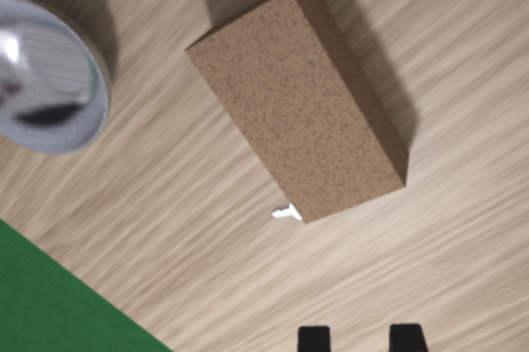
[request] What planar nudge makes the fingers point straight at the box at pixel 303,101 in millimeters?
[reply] Left by 20 mm; up by 3 mm.
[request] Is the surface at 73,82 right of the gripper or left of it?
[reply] Left.
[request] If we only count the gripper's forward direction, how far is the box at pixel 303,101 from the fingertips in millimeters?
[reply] Approx. 270 mm.
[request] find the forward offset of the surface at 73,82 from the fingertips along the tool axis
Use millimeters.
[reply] Approx. 370 mm.
